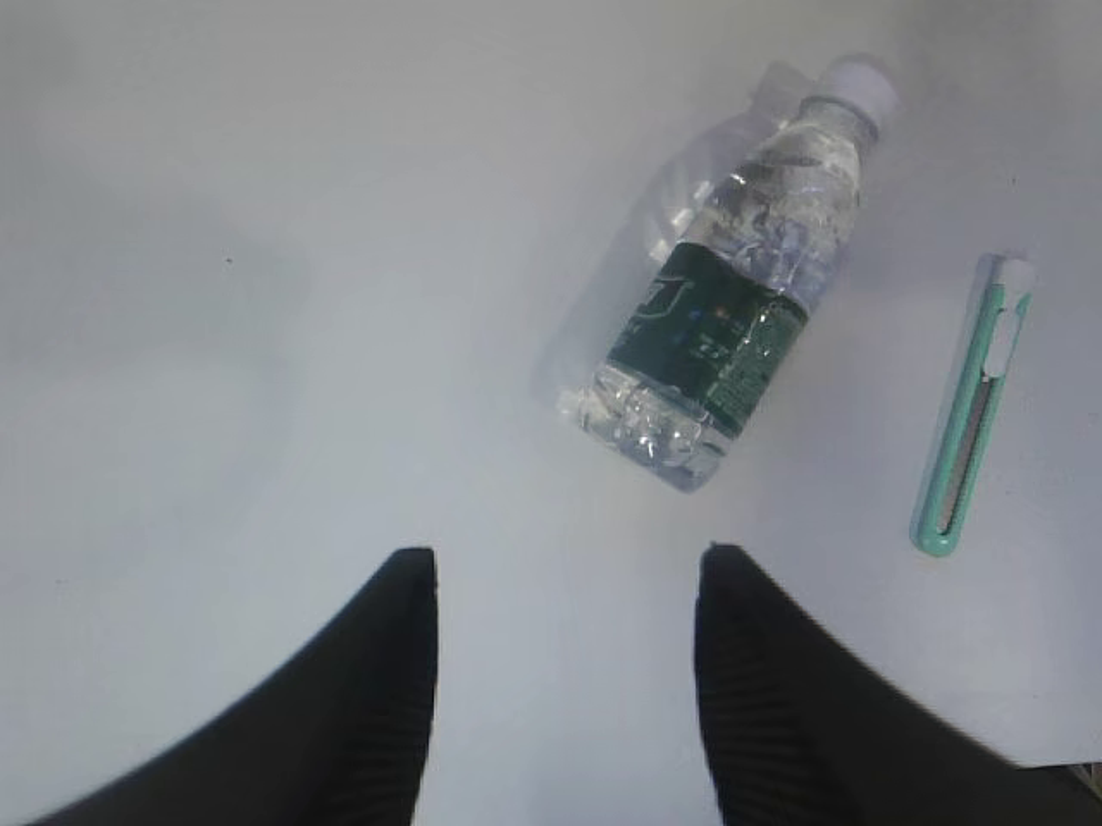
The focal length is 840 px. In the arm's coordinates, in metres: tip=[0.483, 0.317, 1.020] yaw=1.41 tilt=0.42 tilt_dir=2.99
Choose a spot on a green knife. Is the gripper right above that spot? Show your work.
Green knife: at (968, 413)
Spot straight below the gripper: (560, 489)
Error right in the picture ≈ 0.171 m
Error up in the picture ≈ 0.034 m
Picture right, in the arm's axes = (cos(yaw), sin(yaw)) = (cos(1.41), sin(1.41)) = (0.160, 0.987)
Picture up, in the arm's axes = (-sin(yaw), cos(yaw)) = (-0.987, 0.160)
Move = error right × picture right + error up × picture up = 0.171 × (0.160, 0.987) + 0.034 × (-0.987, 0.160) = (-0.006, 0.174) m
New position = tip + move = (0.483, 0.317) + (-0.006, 0.174) = (0.477, 0.491) m
Length of the move = √((-0.006)² + 0.174²) = 0.174 m
Lined up (within 0.02 m)? 0.174 ≥ 0.02, so no
